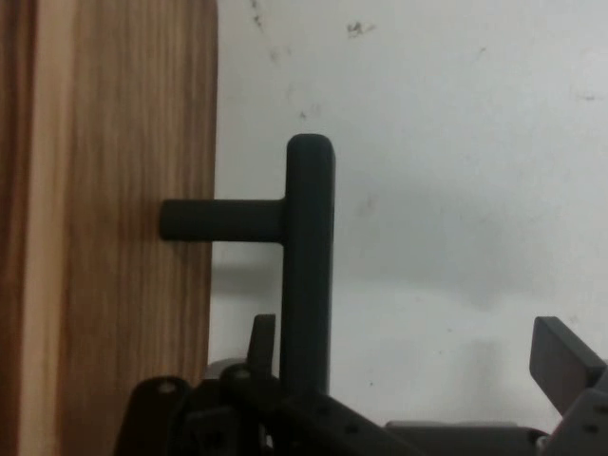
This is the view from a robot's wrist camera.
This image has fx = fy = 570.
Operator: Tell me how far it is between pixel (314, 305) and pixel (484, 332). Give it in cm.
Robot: 10.2 cm
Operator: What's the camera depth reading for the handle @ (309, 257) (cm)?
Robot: 17.0 cm
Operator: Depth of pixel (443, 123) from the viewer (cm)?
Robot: 24.6 cm
